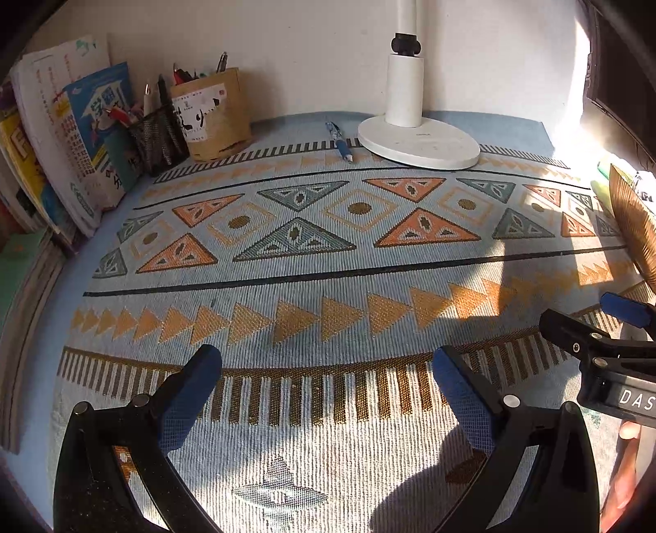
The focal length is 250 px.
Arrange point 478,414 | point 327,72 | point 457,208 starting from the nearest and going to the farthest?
point 478,414 → point 457,208 → point 327,72

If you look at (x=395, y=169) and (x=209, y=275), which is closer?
(x=209, y=275)

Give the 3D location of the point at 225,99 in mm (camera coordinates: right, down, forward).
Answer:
(-121, -211, 234)

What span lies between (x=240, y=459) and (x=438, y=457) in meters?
0.094

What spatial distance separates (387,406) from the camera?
0.105 meters

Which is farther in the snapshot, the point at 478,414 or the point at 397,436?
the point at 397,436

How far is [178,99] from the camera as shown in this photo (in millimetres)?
214

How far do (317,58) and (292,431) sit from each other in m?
0.411

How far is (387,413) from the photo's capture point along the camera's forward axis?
0.103 m

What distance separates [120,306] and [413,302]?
0.218 m

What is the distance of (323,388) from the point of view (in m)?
0.114

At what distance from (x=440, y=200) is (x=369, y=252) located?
0.306 feet

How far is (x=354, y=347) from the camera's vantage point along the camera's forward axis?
0.126 metres

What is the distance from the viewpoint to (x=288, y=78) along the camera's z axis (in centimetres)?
28.3

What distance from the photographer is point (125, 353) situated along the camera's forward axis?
0.128 m

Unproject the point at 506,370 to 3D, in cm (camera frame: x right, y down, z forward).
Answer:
(10.1, 5.3, 10.6)

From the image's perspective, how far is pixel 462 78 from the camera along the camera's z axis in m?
0.265
